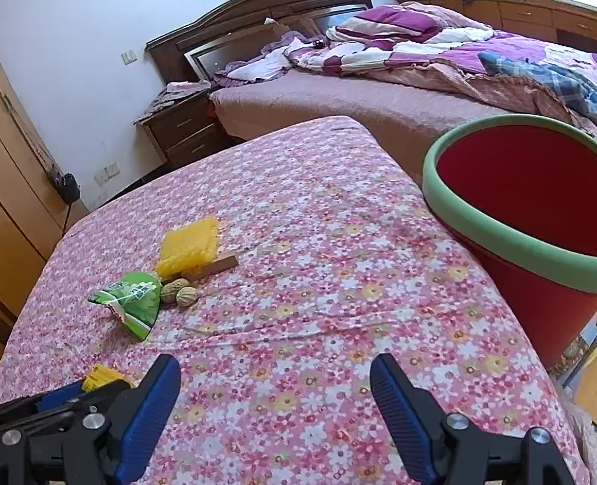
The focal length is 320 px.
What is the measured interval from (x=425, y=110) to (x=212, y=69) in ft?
5.54

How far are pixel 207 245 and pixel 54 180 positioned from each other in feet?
5.50

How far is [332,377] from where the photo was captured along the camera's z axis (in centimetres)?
16.8

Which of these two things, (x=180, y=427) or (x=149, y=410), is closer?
(x=149, y=410)

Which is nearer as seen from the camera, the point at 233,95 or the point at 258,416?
the point at 258,416

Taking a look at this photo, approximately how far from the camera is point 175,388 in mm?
100

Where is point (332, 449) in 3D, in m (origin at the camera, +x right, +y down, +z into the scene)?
(0.019, 0.104, 0.135)

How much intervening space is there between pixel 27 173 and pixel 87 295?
127.1 centimetres

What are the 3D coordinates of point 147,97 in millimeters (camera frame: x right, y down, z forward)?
(-1003, -1026, 1832)

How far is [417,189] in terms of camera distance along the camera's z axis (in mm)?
282

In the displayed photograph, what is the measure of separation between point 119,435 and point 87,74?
2.29 m

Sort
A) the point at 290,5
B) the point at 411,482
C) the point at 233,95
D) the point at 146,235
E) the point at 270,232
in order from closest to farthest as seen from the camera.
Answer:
the point at 411,482 < the point at 270,232 < the point at 146,235 < the point at 233,95 < the point at 290,5

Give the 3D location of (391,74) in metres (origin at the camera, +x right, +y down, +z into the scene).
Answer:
(0.325, -0.581, 0.948)

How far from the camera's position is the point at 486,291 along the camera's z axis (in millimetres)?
175

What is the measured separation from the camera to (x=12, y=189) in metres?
0.81

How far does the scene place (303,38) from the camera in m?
2.06

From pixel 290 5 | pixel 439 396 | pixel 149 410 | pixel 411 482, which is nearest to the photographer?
pixel 149 410

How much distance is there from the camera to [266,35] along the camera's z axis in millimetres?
1986

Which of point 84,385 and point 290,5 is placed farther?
point 290,5

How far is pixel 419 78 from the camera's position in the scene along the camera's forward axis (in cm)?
81.9

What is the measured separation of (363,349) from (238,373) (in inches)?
3.19

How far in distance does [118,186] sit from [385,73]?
186.1 centimetres

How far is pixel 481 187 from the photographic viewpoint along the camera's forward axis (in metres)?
0.34
